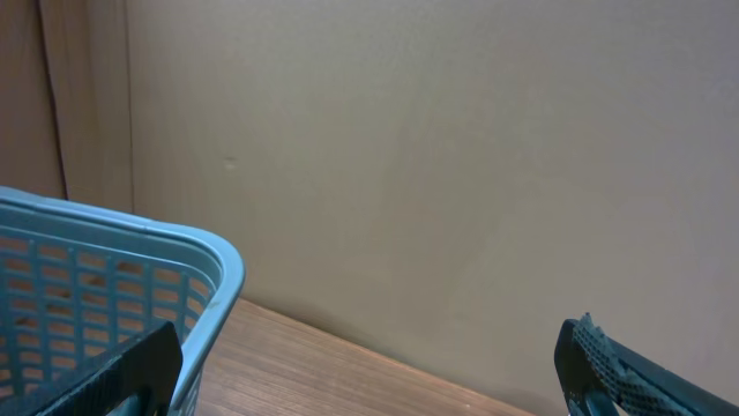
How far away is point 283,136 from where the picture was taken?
21.75 inches

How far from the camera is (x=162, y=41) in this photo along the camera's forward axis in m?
0.55

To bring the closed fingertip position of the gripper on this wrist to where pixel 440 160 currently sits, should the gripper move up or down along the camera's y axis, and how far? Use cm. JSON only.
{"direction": "up", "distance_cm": 9.9}

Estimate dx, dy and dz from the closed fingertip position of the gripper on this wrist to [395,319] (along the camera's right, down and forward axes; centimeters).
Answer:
(4.2, 14.9, 52.5)

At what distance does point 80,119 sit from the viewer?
20.74 inches

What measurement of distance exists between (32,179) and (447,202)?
1.812ft

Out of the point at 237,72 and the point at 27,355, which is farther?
the point at 237,72

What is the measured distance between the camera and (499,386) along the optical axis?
2.001ft

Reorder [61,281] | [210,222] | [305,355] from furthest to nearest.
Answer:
[210,222] → [305,355] → [61,281]

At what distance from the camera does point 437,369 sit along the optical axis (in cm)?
63.3

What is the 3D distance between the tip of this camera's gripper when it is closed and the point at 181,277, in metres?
0.32

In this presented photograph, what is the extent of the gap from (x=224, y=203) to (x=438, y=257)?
36.3 centimetres

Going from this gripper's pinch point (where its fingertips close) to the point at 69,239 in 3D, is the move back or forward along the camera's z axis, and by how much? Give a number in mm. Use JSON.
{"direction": "forward", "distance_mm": 250}

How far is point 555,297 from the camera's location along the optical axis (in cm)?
52.5

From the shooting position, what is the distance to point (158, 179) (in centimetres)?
64.9

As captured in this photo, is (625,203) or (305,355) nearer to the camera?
(625,203)

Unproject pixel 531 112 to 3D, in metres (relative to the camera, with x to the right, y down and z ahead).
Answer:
(0.192, -0.115, 0.444)

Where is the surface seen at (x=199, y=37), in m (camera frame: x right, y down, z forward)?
(-0.243, -0.244, 0.528)

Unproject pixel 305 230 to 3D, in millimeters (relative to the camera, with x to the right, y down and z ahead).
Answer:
(-105, 35, 605)

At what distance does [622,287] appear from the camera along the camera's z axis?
0.49 m

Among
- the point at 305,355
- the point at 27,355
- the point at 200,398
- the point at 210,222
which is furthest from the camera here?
the point at 210,222

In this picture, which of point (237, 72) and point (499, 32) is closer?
point (499, 32)

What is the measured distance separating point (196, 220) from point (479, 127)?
499mm

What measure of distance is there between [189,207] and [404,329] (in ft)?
1.40

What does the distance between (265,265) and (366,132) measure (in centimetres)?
30.6

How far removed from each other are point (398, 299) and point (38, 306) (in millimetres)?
446

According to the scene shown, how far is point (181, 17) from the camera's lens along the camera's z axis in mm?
523
